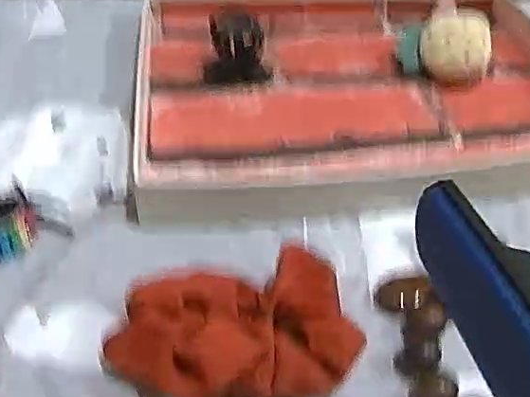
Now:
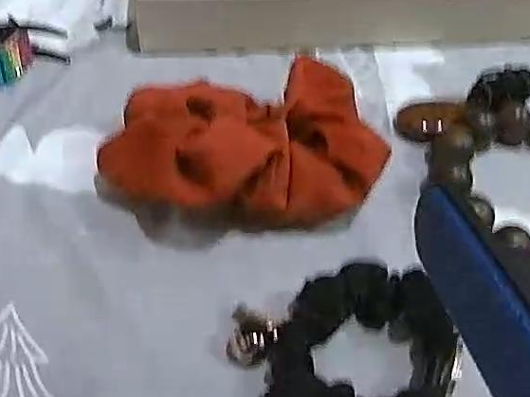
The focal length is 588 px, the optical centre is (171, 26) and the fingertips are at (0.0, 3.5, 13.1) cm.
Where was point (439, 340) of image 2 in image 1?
out of view
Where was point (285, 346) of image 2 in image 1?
out of view
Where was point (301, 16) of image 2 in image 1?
[290, 194]
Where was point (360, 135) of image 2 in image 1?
[339, 329]
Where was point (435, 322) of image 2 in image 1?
out of view
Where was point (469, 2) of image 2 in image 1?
[454, 169]
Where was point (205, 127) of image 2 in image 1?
[200, 325]
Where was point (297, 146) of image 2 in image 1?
[281, 337]
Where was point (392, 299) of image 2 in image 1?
out of view
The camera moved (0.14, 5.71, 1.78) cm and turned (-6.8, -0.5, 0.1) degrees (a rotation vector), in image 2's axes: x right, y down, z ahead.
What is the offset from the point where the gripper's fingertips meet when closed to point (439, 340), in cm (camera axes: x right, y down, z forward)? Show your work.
In image 1: out of view, so can't triangulate
Depth by eye: about 14.7 cm
Right of the camera: about 8.2 cm
Down from the camera: about 9.6 cm
From the fingertips = (right, down, depth) - fingertips = (8.2, 9.6, 14.7) - (0.0, 3.5, 13.1) = (8.2, 6.1, 1.6) cm
Between the fingers? no
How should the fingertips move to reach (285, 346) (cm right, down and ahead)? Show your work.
In image 1: out of view, so can't triangulate
Depth by eye: about 15.5 cm
Right of the camera: about 3.4 cm
Down from the camera: about 9.6 cm
From the fingertips = (right, down, depth) - fingertips = (3.4, 9.6, 15.5) - (0.0, 3.5, 13.1) = (3.4, 6.1, 2.4) cm
Between the fingers? no
